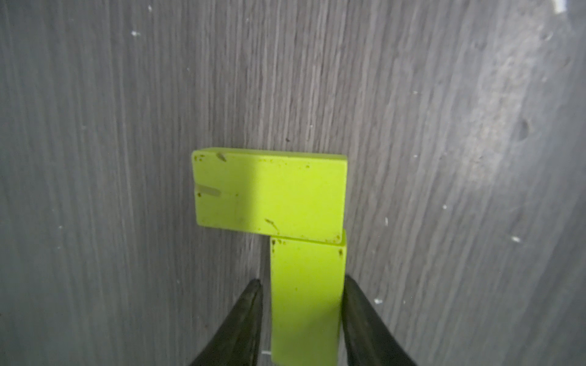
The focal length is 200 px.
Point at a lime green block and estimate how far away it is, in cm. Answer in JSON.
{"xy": [277, 193], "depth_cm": 7.5}
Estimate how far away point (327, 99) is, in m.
0.079
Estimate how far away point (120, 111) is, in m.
0.099
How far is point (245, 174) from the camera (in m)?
0.076
